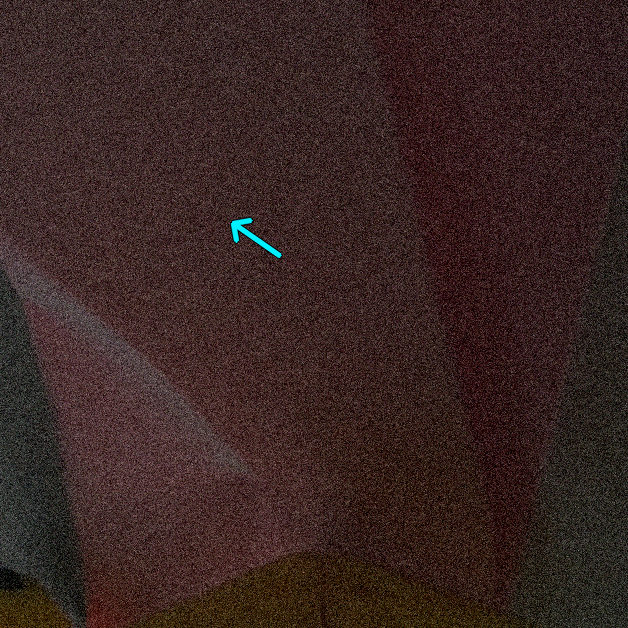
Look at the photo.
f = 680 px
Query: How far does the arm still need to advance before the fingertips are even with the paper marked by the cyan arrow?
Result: about 0.013 m
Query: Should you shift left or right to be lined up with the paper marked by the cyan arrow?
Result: left
